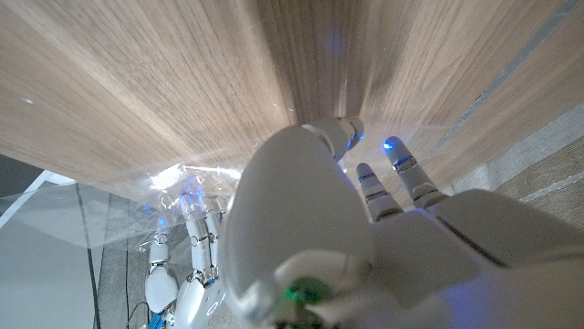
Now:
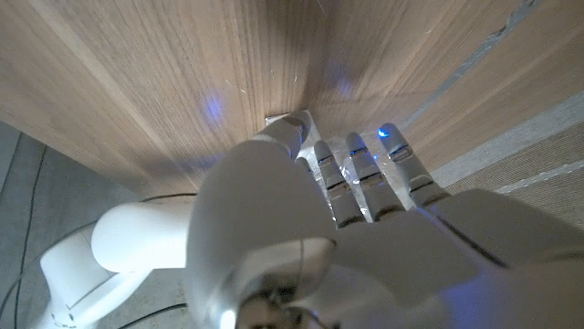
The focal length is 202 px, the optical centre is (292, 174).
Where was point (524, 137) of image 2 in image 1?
out of view
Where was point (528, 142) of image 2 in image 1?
out of view
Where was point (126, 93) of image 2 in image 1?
[186, 141]
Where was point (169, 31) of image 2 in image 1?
[217, 72]
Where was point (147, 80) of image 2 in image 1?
[202, 125]
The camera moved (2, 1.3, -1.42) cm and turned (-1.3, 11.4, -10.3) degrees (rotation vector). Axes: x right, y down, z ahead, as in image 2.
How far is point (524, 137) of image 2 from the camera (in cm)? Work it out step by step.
Same point in image 1: out of view, so can't triangulate
Depth by eye ≈ 36.3 cm
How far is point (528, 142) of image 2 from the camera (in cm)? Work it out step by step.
Same point in image 1: out of view, so can't triangulate
Depth by eye ≈ 35.6 cm
